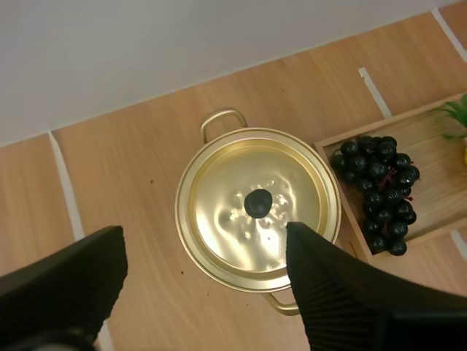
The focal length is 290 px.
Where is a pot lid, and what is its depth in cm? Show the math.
Position in the image: (233, 172)
Edge pixels: (220, 283), (294, 137)
Apparent size = sqrt((294 - 220)^2 + (283 - 137)^2) = 164 px
Actual size: about 17.1 cm
Distance = focal length * actual size / apparent size = 290 * 17.1 / 164 = 30.2 cm
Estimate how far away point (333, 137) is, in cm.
39.7
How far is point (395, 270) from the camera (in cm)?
35.2
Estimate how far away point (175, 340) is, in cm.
32.3
